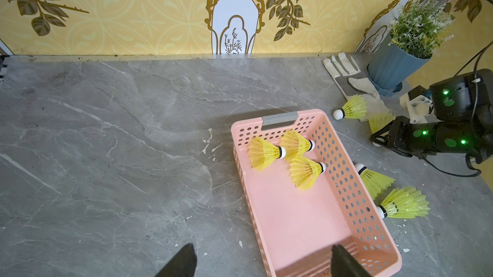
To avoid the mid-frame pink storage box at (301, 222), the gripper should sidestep left.
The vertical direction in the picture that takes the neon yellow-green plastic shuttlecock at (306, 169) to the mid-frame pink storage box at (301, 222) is down.
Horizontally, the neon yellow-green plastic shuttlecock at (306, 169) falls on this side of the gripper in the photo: right
